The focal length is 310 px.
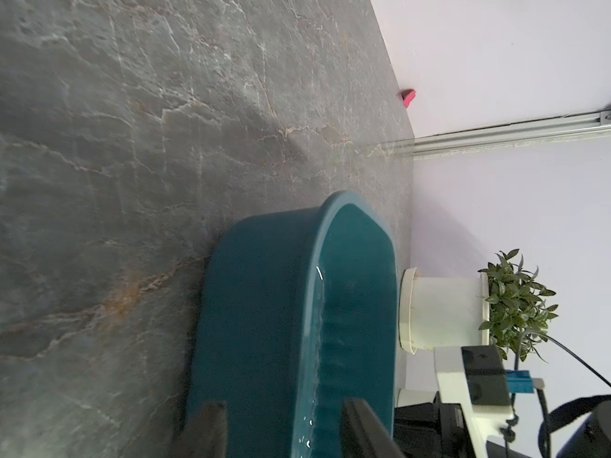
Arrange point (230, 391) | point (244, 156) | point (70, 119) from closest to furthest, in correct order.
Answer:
1. point (70, 119)
2. point (230, 391)
3. point (244, 156)

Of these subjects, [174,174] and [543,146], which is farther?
[543,146]

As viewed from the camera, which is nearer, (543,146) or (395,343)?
(395,343)

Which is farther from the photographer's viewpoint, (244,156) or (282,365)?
(244,156)

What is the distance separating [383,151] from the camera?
1.594ft

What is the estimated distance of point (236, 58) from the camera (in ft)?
0.572

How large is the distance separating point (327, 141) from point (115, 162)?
204 mm

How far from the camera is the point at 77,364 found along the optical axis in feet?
0.319

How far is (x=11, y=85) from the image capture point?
0.274ft

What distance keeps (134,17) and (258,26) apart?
9.2 cm

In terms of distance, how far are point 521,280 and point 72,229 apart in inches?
25.48

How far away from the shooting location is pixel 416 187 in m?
0.807

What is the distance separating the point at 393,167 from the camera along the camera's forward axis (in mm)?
546

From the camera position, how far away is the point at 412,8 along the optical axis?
17.77 inches

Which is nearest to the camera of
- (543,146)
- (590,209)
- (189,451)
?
(189,451)

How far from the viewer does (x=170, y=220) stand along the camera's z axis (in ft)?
0.434

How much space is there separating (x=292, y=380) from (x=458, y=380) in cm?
17.2

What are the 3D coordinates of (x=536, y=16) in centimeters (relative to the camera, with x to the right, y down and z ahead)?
(31.7, -27.5, 47.4)

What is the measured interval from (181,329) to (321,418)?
15.3 centimetres

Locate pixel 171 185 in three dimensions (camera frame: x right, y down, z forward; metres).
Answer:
(-0.059, -0.018, 0.133)

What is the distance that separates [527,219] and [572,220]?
0.246 ft

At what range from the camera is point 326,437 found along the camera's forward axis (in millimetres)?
232

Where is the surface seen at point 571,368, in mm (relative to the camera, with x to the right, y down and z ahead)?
(518, 259, 652)
